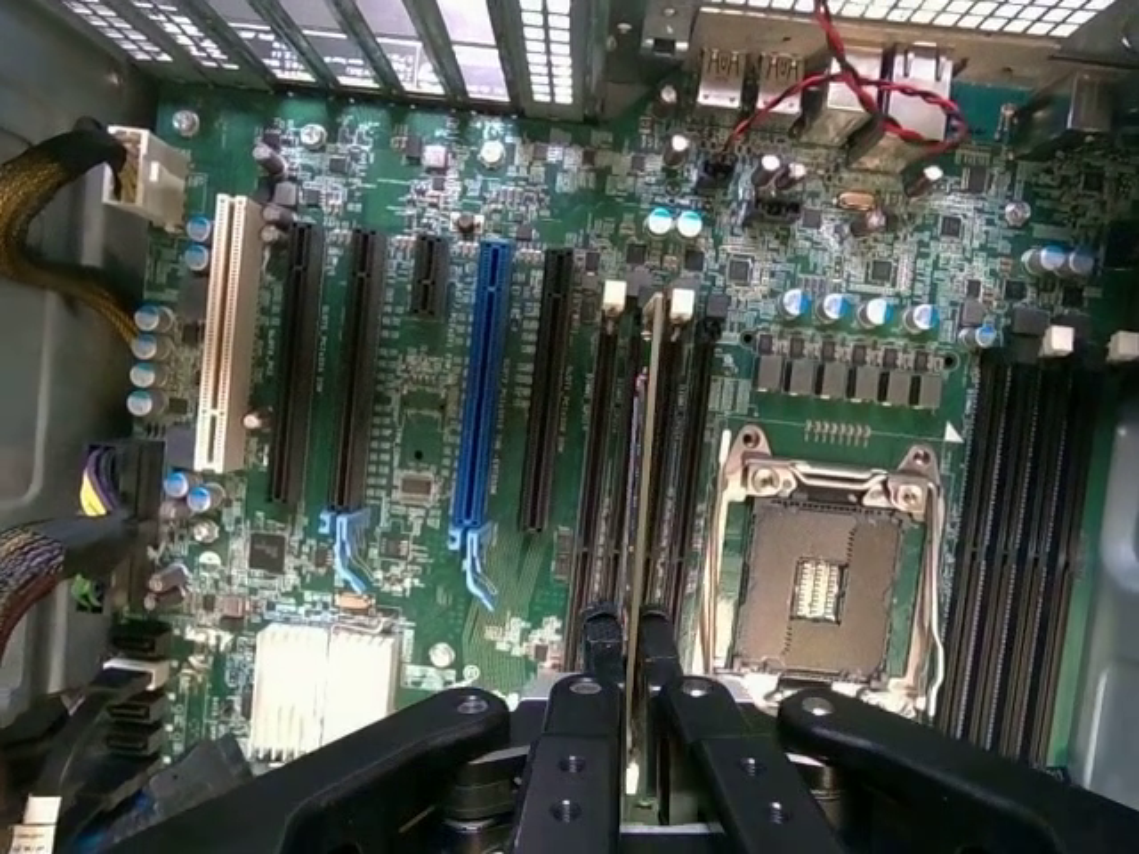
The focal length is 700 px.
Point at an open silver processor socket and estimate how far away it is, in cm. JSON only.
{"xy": [823, 570], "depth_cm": 22.8}
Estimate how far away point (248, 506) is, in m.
0.231
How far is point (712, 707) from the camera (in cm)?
10.6
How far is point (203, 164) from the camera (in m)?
0.225
